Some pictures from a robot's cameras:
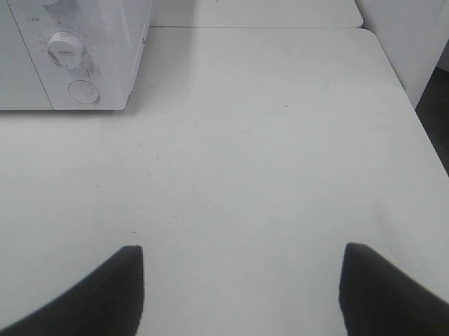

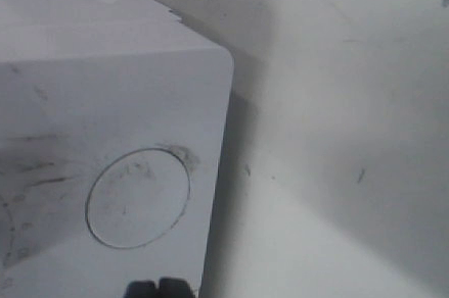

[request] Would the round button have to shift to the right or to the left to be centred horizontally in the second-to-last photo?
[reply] right
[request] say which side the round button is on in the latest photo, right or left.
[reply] left
